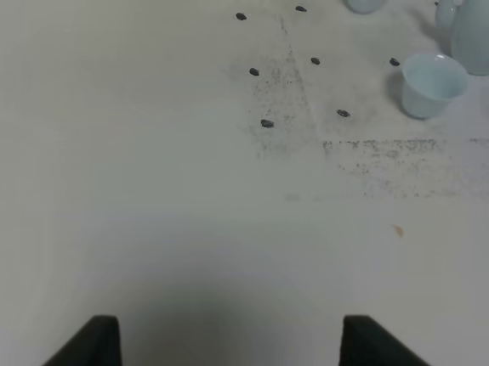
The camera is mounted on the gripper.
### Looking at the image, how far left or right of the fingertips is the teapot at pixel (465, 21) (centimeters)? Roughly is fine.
Right by 22 cm

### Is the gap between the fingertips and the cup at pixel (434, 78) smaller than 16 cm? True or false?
False

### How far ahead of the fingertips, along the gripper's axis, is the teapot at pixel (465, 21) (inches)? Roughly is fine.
15 in

